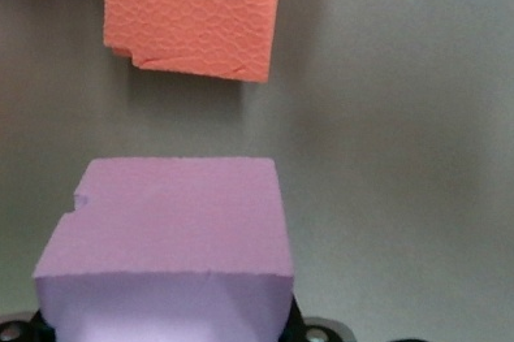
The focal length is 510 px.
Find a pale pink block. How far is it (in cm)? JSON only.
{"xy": [163, 280], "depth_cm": 11.3}
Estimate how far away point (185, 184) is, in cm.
14.8
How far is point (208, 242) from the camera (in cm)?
12.2
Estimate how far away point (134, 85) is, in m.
0.246
